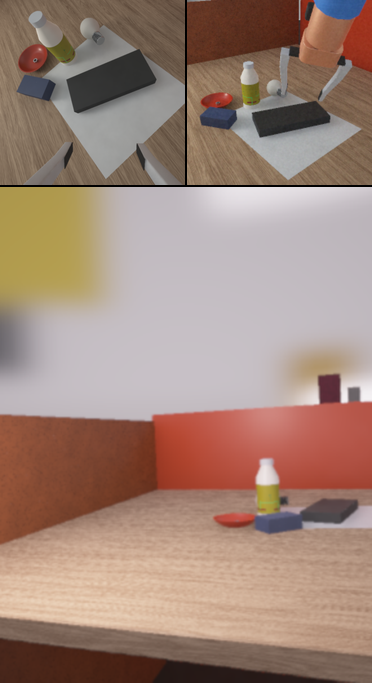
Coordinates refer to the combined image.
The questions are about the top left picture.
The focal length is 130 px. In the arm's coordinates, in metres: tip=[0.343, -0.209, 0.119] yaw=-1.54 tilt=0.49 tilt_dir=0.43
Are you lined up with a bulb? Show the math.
Bulb: pixel (91, 30)
Where the gripper would land: (118, 141)
Gap right in the image ~ -0.060 m
Gap up in the image ~ 0.273 m
Image right, in the arm's axes = (cos(yaw), sin(yaw)) = (cos(-1.54), sin(-1.54)) = (0.031, -1.000)
Image up, in the arm's axes = (-sin(yaw), cos(yaw)) = (1.000, 0.031)
Move = gap right * image right + gap up * image up = -0.060 * (0.031, -1.000) + 0.273 * (1.000, 0.031) = (0.271, 0.068) m
Goal = tip + move = (0.343, -0.209) + (0.271, 0.068) = (0.614, -0.141) m
Distance to move = sqrt(0.271**2 + 0.068**2) = 0.279 m
Lined up (within 0.02 m)? 0.279 >= 0.02, so no
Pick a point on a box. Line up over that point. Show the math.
Box: pixel (110, 81)
Where the gripper would land: (118, 141)
Gap right in the image ~ -0.015 m
Gap up in the image ~ 0.132 m
Image right, in the arm's axes = (cos(yaw), sin(yaw)) = (cos(-1.54), sin(-1.54)) = (0.031, -1.000)
Image up, in the arm's axes = (-sin(yaw), cos(yaw)) = (1.000, 0.031)
Move = gap right * image right + gap up * image up = -0.015 * (0.031, -1.000) + 0.132 * (1.000, 0.031) = (0.132, 0.019) m
Goal = tip + move = (0.343, -0.209) + (0.132, 0.019) = (0.475, -0.190) m
Distance to move = sqrt(0.132**2 + 0.019**2) = 0.133 m
Already lined up (within 0.02 m)? 0.133 >= 0.02, so no
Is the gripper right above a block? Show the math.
Block: pixel (36, 87)
Where the gripper would land: (118, 141)
Gap right in the image ~ -0.206 m
Gap up in the image ~ 0.127 m
Image right, in the arm's axes = (cos(yaw), sin(yaw)) = (cos(-1.54), sin(-1.54)) = (0.031, -1.000)
Image up, in the arm's axes = (-sin(yaw), cos(yaw)) = (1.000, 0.031)
Move = gap right * image right + gap up * image up = -0.206 * (0.031, -1.000) + 0.127 * (1.000, 0.031) = (0.121, 0.210) m
Goal = tip + move = (0.343, -0.209) + (0.121, 0.210) = (0.464, 0.001) m
Distance to move = sqrt(0.121**2 + 0.210**2) = 0.242 m
Lined up (within 0.02 m)? 0.242 >= 0.02, so no
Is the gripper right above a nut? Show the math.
Nut: pixel (35, 61)
Where the gripper would land: (118, 141)
Gap right in the image ~ -0.246 m
Gap up in the image ~ 0.223 m
Image right, in the arm's axes = (cos(yaw), sin(yaw)) = (cos(-1.54), sin(-1.54)) = (0.031, -1.000)
Image up, in the arm's axes = (-sin(yaw), cos(yaw)) = (1.000, 0.031)
Move = gap right * image right + gap up * image up = -0.246 * (0.031, -1.000) + 0.223 * (1.000, 0.031) = (0.215, 0.253) m
Goal = tip + move = (0.343, -0.209) + (0.215, 0.253) = (0.558, 0.044) m
Distance to move = sqrt(0.215**2 + 0.253**2) = 0.332 m
Lined up (within 0.02 m)? 0.332 >= 0.02, so no
